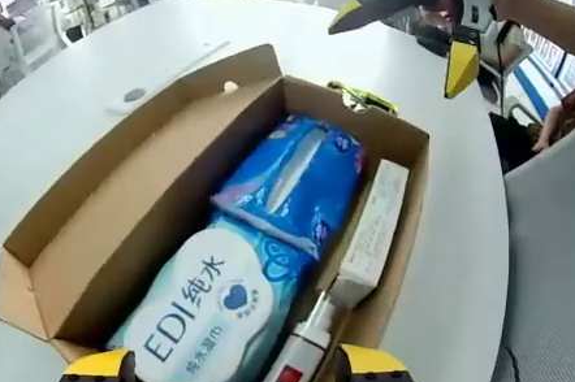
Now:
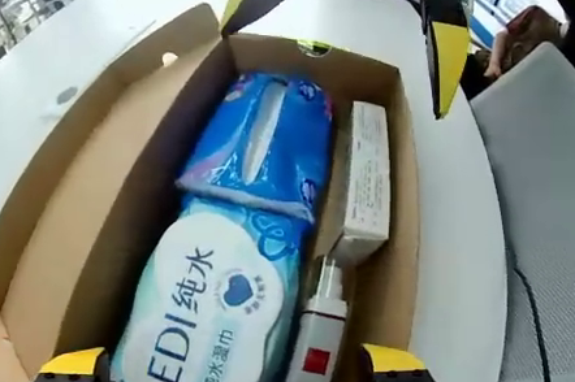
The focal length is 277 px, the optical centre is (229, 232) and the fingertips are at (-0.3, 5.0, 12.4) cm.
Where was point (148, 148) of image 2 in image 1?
[193, 166]
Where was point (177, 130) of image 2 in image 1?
[223, 153]
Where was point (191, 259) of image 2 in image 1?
[206, 263]
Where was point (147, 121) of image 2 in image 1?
[200, 138]
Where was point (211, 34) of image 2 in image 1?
[270, 73]
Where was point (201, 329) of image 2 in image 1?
[197, 321]
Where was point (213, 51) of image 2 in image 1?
[269, 89]
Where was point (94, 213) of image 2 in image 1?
[137, 207]
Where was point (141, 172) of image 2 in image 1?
[183, 183]
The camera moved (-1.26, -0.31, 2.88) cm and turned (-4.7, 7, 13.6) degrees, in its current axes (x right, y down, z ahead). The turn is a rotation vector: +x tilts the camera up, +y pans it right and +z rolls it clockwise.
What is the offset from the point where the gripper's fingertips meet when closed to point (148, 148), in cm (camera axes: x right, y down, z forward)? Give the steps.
Match in image 1: (193, 166)
Lens distortion: small
Corrected for the turn = (193, 166) rotated by (4.7, -7, -13.6) degrees = (139, 155)
Disparity in x = 139 − 148 = -9 px, too small to triangulate
Estimated depth ≈ 15.0 cm
Right of the camera ≈ -4.6 cm
Down from the camera ≈ -4.8 cm
Offset = (right, down, depth) − fingertips = (-4.6, -4.8, 15.0) − (-0.3, 5.0, 12.4) = (-4.3, -9.8, 2.6) cm
Would closing now pinch that exact spot? no
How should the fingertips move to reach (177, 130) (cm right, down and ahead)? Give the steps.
Match in image 1: (223, 153)
Lens distortion: too large to triangulate
Estimated depth ≈ 17.1 cm
Right of the camera ≈ -3.4 cm
Down from the camera ≈ -6.7 cm
Offset = (right, down, depth) − fingertips = (-3.4, -6.7, 17.1) − (-0.3, 5.0, 12.4) = (-3.1, -11.7, 4.7) cm
Would closing now pinch that exact spot? no
